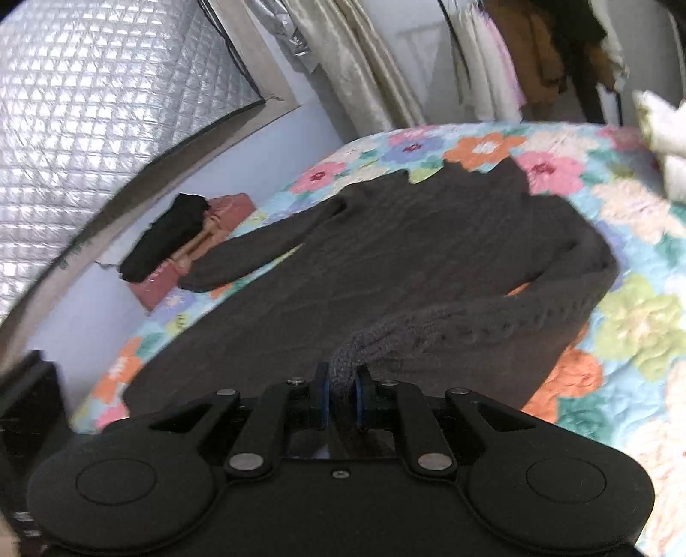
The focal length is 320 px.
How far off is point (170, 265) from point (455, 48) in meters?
1.197

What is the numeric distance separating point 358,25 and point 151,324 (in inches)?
52.12

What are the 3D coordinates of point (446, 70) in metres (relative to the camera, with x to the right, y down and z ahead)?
(0.474, -0.985, 1.085)

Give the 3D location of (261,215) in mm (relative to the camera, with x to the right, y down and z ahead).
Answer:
(-199, -206, 786)

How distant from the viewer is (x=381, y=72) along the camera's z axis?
1085 mm

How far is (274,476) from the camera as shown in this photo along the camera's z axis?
54mm

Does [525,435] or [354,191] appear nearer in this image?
[525,435]

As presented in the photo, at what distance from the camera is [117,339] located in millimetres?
891

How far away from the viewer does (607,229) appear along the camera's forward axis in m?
0.292

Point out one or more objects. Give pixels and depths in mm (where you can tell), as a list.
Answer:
- sweater (386, 257): 423 mm
- bed (635, 240)

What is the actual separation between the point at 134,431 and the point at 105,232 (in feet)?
3.494

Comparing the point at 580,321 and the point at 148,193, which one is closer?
the point at 580,321

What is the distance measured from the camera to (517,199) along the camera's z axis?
382 mm

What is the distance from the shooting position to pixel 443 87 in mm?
1164

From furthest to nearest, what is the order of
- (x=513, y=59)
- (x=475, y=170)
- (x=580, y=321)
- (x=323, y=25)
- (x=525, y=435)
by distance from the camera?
1. (x=323, y=25)
2. (x=513, y=59)
3. (x=475, y=170)
4. (x=580, y=321)
5. (x=525, y=435)

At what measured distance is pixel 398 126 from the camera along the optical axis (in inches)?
48.38

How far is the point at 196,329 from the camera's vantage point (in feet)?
1.656

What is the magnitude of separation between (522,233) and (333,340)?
26.1 centimetres
